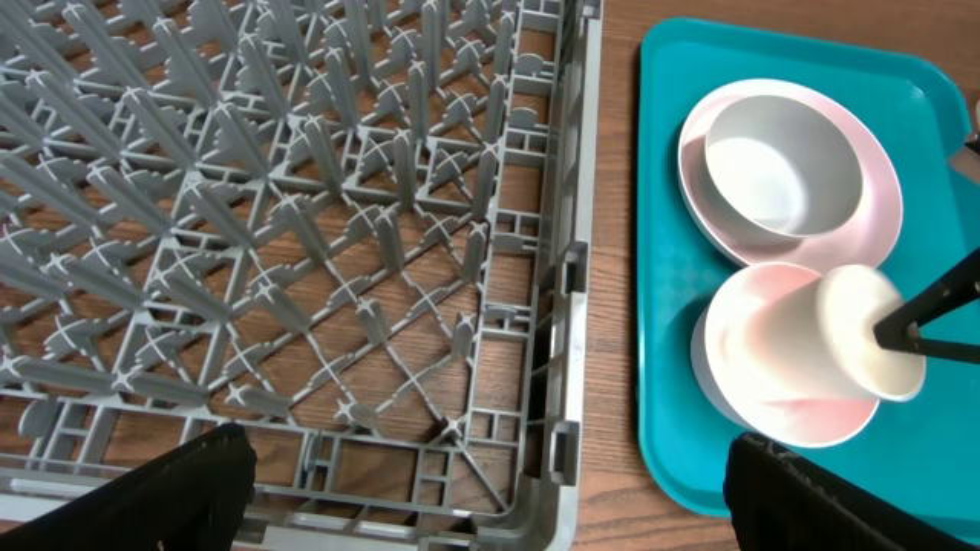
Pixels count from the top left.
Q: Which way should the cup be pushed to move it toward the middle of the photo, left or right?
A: left
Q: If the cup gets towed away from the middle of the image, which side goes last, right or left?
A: left
